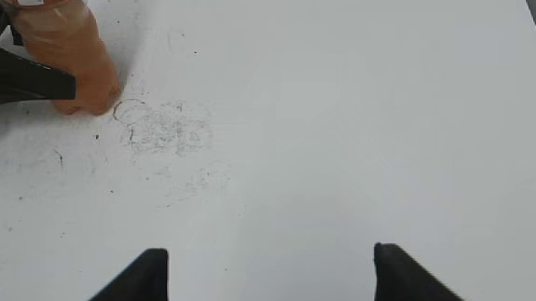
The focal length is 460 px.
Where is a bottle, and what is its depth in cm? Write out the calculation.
Pixel: (53, 20)
Edges: (33, 54), (95, 22)
Apparent size = √((95 − 33)² + (54 − 22)²) = 70 px
Real size ≈ 5.0 cm
Distance from the camera = focal length × real size ÷ apparent size = 460 × 5.0 ÷ 70 = 32.9 cm
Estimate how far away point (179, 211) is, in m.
0.353
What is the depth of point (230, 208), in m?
0.357
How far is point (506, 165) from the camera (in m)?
0.390
